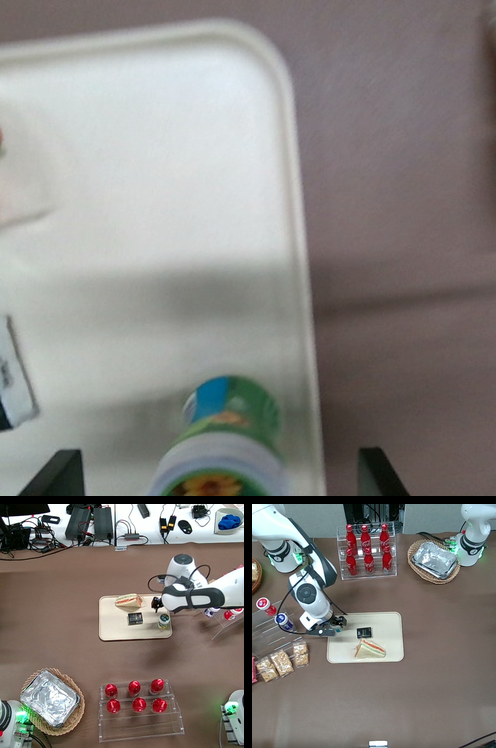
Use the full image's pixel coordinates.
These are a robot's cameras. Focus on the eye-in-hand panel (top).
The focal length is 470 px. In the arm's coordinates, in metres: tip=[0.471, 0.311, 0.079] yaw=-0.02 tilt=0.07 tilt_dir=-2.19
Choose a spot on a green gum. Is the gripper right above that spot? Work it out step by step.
Green gum: at (217, 494)
Going straight down, the gripper lands at: (243, 363)
Error right in the image ~ -0.005 m
Error up in the image ~ -0.019 m
Image right, in the arm's axes = (cos(yaw), sin(yaw)) = (cos(-0.02), sin(-0.02)) = (1.000, -0.020)
Image up, in the arm's axes = (-sin(yaw), cos(yaw)) = (0.020, 1.000)
Move = error right * image right + error up * image up = -0.005 * (1.000, -0.020) + (-0.019) * (0.020, 1.000) = (-0.005, -0.019) m
Target = tip + move = (0.471, 0.311) + (-0.005, -0.019) = (0.466, 0.292) m
Distance to move = sqrt((-0.005)**2 + (-0.019)**2) = 0.01965 m
Lined up (within 0.02 m)? 0.01965 < 0.02, so yes
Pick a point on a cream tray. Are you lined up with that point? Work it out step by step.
Cream tray: at (166, 183)
Going straight down, the gripper lands at: (243, 363)
Error right in the image ~ -0.036 m
Error up in the image ~ 0.092 m
Image right, in the arm's axes = (cos(yaw), sin(yaw)) = (cos(-0.02), sin(-0.02)) = (1.000, -0.020)
Image up, in the arm's axes = (-sin(yaw), cos(yaw)) = (0.020, 1.000)
Move = error right * image right + error up * image up = -0.036 * (1.000, -0.020) + 0.092 * (0.020, 1.000) = (-0.034, 0.093) m
Target = tip + move = (0.471, 0.311) + (-0.034, 0.093) = (0.437, 0.404) m
Distance to move = sqrt((-0.034)**2 + 0.093**2) = 0.099 m
Lined up (within 0.02 m)? 0.099 >= 0.02, so no
